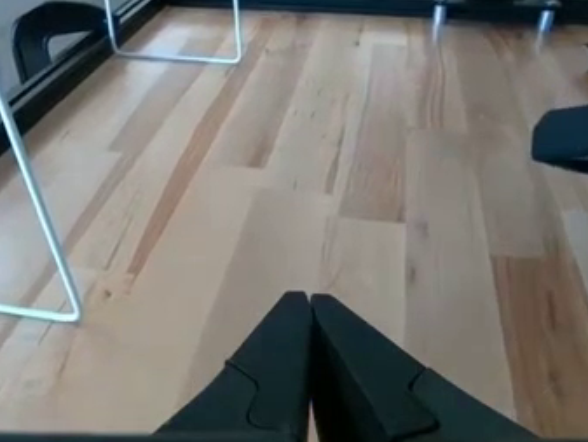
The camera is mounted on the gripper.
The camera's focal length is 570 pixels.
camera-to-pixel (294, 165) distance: 0.386 m
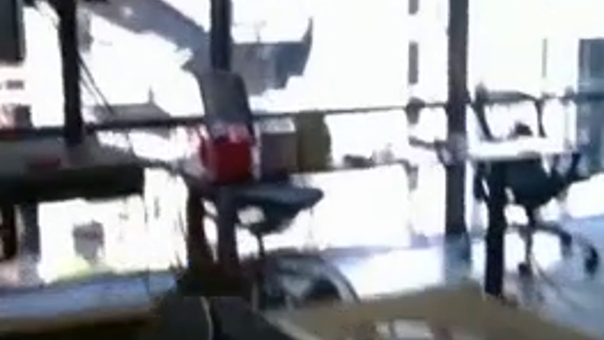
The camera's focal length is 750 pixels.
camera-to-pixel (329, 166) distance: 2.809 m
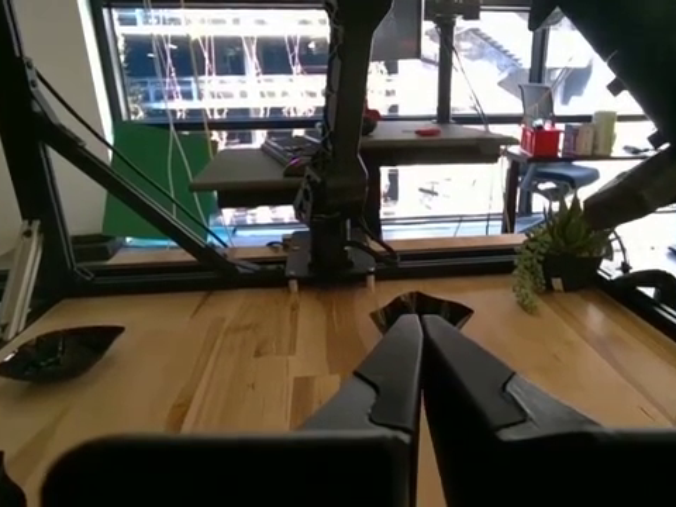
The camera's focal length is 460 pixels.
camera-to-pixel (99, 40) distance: 3.095 m
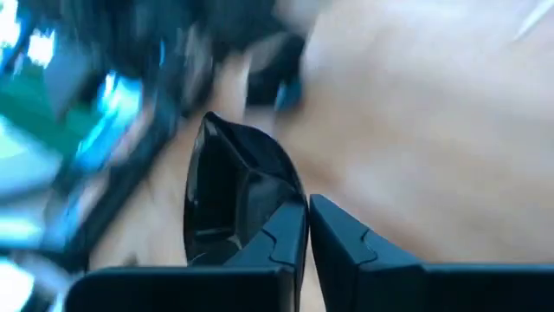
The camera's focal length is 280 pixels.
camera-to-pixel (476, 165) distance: 0.224 m
